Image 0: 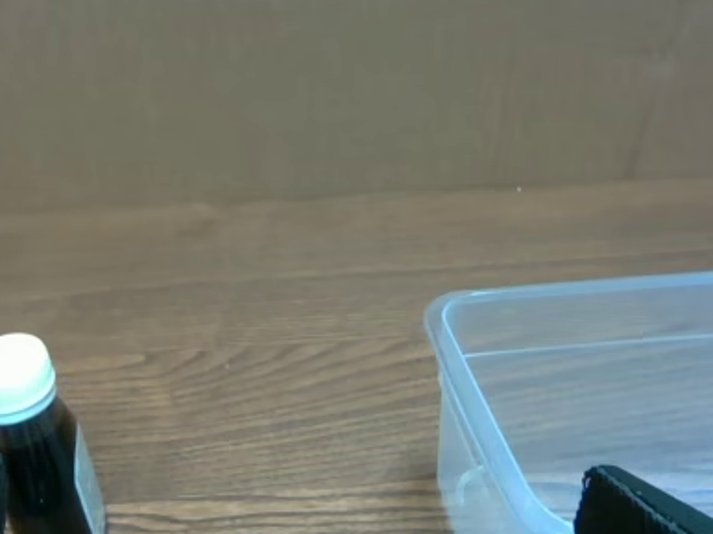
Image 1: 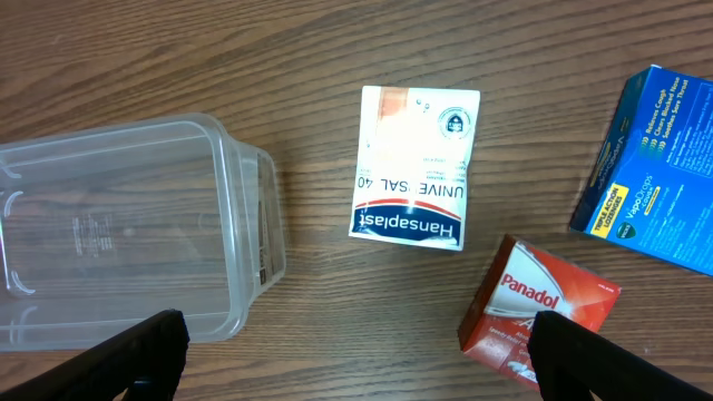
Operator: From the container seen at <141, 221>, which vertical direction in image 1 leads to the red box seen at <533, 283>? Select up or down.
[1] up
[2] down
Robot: [2]
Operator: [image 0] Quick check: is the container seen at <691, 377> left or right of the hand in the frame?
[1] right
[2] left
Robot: [1]
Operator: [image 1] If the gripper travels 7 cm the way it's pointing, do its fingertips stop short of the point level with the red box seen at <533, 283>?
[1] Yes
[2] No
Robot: [1]
